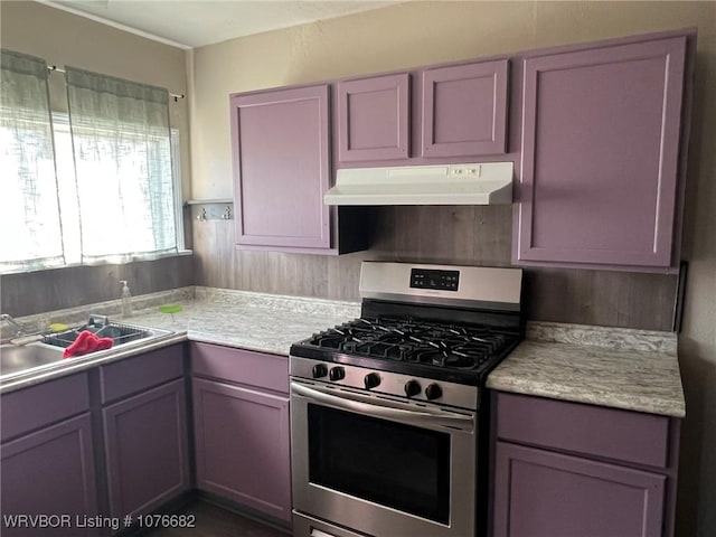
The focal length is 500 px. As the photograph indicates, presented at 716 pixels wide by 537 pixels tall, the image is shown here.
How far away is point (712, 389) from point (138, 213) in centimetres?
287

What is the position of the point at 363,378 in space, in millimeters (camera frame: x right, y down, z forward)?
(19, 416, 1899)

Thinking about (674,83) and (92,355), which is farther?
(92,355)

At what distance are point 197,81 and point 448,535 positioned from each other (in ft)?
9.27

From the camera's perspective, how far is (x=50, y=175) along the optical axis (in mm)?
2402

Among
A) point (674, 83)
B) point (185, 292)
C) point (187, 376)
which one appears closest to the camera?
point (674, 83)

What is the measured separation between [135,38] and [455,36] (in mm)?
1787

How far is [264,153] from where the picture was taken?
2.47 m

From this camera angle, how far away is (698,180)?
191 centimetres

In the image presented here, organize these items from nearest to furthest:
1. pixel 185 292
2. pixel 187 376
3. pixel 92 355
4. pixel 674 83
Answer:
pixel 674 83
pixel 92 355
pixel 187 376
pixel 185 292

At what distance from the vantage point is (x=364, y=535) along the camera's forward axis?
2010 mm

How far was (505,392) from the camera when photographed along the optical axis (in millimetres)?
1734

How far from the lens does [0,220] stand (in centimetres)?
224

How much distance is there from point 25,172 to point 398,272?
1792mm

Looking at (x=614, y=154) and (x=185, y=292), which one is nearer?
(x=614, y=154)

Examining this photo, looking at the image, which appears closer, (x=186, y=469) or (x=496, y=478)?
(x=496, y=478)

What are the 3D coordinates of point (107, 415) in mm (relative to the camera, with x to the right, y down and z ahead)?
(-1048, 616, 2107)

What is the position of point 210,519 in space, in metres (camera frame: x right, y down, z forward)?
(-0.71, 1.22, 2.43)

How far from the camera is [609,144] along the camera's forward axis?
1.76m

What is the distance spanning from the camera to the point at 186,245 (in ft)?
10.5

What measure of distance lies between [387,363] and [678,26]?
169 cm

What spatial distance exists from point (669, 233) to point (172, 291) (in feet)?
8.72

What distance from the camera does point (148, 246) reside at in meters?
2.92
